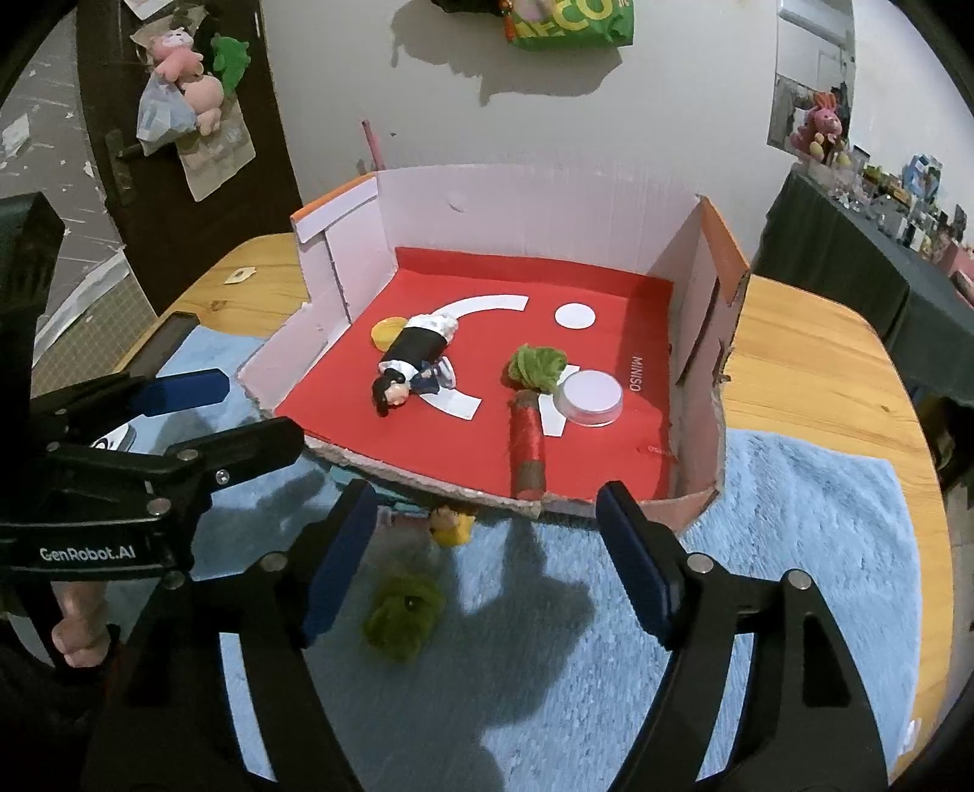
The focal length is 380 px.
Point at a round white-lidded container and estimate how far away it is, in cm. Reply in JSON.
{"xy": [590, 397], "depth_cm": 21.7}
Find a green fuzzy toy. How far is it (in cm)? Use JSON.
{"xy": [407, 608], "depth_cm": 13.8}
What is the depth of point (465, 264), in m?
0.329
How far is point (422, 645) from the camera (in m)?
0.144
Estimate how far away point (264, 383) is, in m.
0.229
